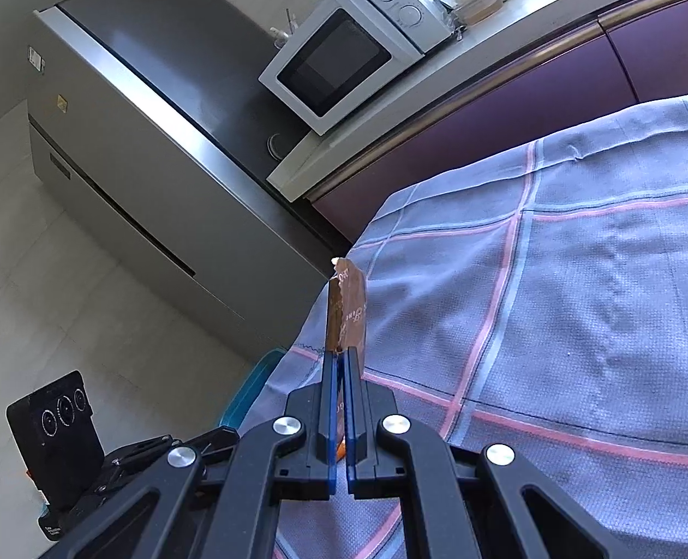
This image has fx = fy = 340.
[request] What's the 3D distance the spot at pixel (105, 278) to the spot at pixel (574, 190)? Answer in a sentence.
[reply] I'd say 161.9 cm.
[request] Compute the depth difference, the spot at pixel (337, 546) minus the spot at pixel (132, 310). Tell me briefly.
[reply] Something like -114.2 cm.
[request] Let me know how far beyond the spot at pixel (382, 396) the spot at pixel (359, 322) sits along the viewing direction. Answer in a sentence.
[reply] My estimate is 3.8 cm.
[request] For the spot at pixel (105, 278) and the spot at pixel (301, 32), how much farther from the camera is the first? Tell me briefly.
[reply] Close to 60.8 cm.
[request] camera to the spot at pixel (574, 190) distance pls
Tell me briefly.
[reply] Looks like 19.8 cm.
